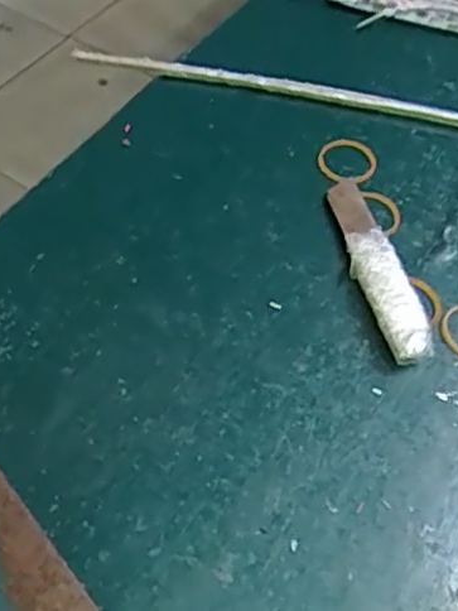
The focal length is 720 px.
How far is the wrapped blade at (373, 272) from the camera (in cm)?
31.9
